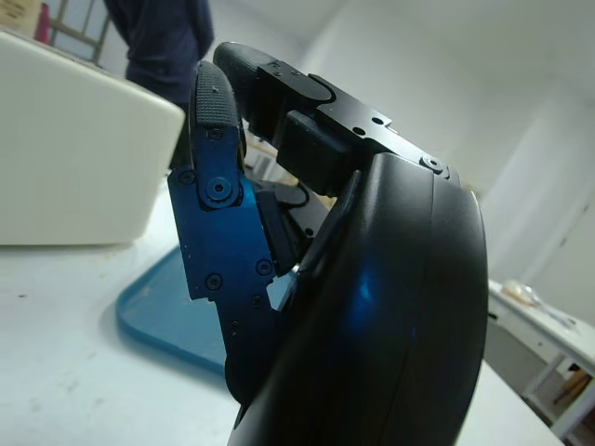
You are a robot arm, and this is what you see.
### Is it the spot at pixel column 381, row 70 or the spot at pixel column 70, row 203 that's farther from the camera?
spot at pixel column 381, row 70

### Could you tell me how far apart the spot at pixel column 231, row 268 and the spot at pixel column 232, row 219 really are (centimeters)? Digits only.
1.3

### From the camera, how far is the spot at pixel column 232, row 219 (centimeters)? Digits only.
7.5

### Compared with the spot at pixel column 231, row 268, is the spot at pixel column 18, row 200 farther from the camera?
Yes

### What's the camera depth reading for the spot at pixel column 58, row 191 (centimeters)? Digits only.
23.6

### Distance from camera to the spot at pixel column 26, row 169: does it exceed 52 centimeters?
No

